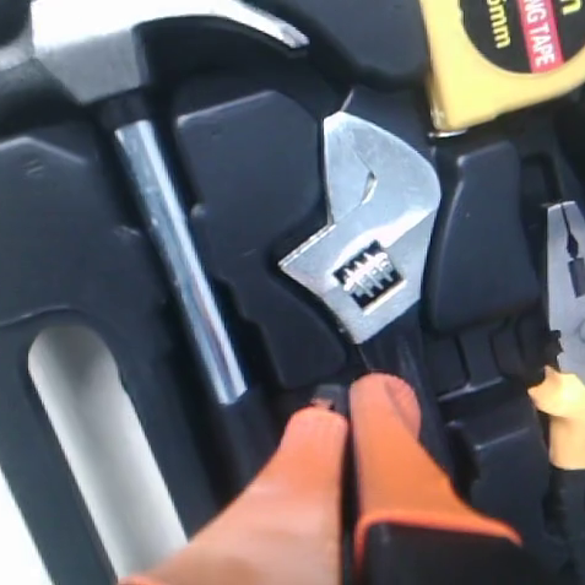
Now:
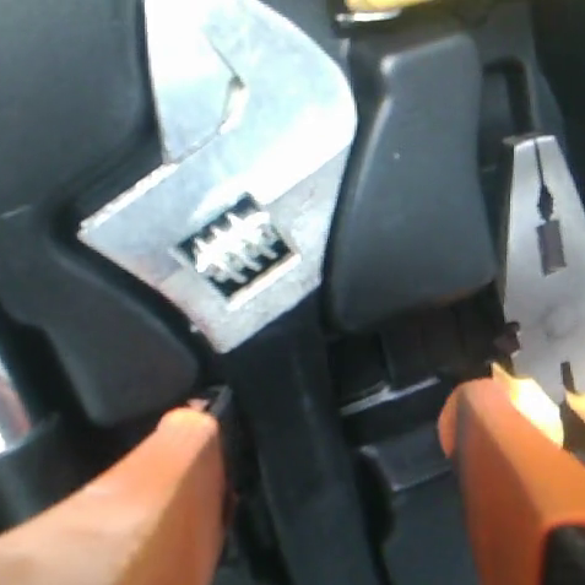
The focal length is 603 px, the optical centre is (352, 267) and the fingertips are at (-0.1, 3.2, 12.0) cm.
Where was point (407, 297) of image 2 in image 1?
[478, 309]
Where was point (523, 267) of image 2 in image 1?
[560, 292]
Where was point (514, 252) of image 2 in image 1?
[553, 280]
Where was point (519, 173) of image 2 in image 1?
[552, 226]
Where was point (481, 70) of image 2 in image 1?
[519, 161]
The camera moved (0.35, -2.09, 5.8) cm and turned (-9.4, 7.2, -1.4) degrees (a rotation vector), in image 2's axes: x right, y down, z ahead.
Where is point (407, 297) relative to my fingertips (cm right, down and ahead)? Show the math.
In image 1: (478, 309)
Lens distortion: small
Corrected for the turn = (478, 309) rotated by (9.4, -7.2, 1.4) degrees = (401, 212)
Shift in y = 212 - 297 = -85 px
Pixels from centre = 212 - 267 = -55 px
Depth = (focal length × move down - pixels from centre × move ahead) / shift = (603 × (-2.09) - (-55) × 5.8) / (-85) = (-1260.27 - (-319)) / (-85) = -941.27 / (-85) = 11.1 cm
Right of the camera = (x - centre x) × depth / focal length = (407 - 352) × 11.1 / 603 = 1.0 cm
Down from the camera = (y - centre y) × depth / focal length = (297 - 267) × 11.1 / 603 = 0.6 cm
Offset = (right, down, depth) - fingertips = (1.0, 0.6, 11.1) - (-0.1, 3.2, 12.0) = (1.1, -2.6, -0.9) cm
Between the fingers? no
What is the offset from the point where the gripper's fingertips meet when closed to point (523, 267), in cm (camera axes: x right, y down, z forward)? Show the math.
In image 1: (560, 292)
Lens distortion: small
Corrected for the turn = (560, 292) rotated by (9.4, -7.2, 1.4) degrees = (480, 197)
Shift in y = 197 - 267 = -70 px
Pixels from centre = 197 - 267 = -70 px
Depth = (focal length × move down - pixels from centre × move ahead) / shift = (603 × (-2.09) - (-70) × 5.8) / (-70) = (-1260.27 - (-406)) / (-70) = -854.27 / (-70) = 12.2 cm
Right of the camera = (x - centre x) × depth / focal length = (523 - 352) × 12.2 / 603 = 3.5 cm
Down from the camera = (y - centre y) × depth / focal length = (267 - 267) × 12.2 / 603 = 0.0 cm
Offset = (right, down, depth) - fingertips = (3.5, 0.0, 12.2) - (-0.1, 3.2, 12.0) = (3.6, -3.2, 0.2) cm
Between the fingers? no
